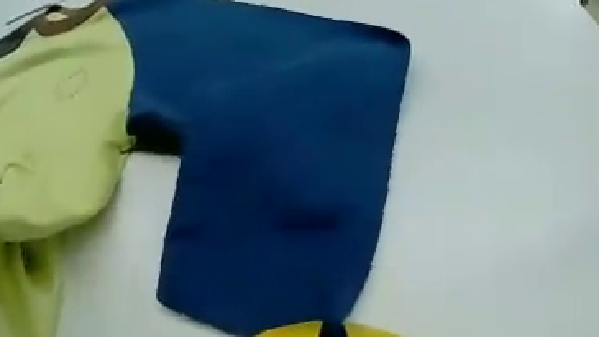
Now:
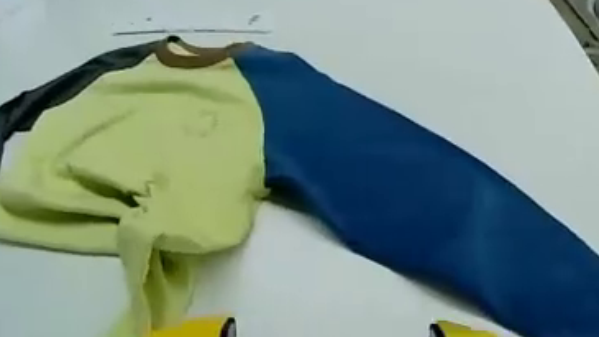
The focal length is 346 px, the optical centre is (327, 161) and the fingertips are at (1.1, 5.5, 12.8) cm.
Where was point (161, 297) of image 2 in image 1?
[25, 303]
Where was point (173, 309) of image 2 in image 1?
[41, 314]
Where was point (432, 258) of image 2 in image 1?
[345, 179]
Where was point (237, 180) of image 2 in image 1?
[98, 134]
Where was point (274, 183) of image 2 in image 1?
[138, 127]
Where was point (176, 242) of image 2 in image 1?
[13, 228]
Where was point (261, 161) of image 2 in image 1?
[126, 107]
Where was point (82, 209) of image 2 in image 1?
out of view
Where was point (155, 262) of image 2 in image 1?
[14, 260]
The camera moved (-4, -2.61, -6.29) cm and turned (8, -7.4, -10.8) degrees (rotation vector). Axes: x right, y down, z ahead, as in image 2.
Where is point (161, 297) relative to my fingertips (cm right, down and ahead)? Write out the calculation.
Match in image 1: (25, 303)
Lens distortion: too large to triangulate
Estimated depth ≈ 17.9 cm
Right of the camera ≈ -9.9 cm
Down from the camera ≈ 8.2 cm
Offset = (right, down, depth) - fingertips = (-9.9, 8.2, 17.9) - (1.1, 5.5, 12.8) = (-11.0, 2.7, 5.1) cm
Between the fingers? no
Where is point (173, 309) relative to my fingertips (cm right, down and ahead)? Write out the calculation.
Match in image 1: (41, 314)
Lens distortion: too large to triangulate
Estimated depth ≈ 18.2 cm
Right of the camera ≈ -9.4 cm
Down from the camera ≈ 9.1 cm
Offset = (right, down, depth) - fingertips = (-9.4, 9.1, 18.2) - (1.1, 5.5, 12.8) = (-10.5, 3.6, 5.4) cm
Between the fingers? no
